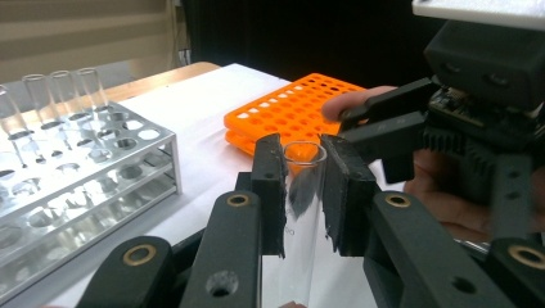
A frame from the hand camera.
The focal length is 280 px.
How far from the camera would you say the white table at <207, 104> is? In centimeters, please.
~47.0 cm
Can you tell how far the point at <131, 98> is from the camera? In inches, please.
~19.9 in
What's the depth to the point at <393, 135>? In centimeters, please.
~14.8 cm
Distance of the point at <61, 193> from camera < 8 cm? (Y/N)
N
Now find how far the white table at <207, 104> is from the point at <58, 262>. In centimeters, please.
~31.3 cm
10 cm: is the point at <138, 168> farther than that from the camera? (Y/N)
Y
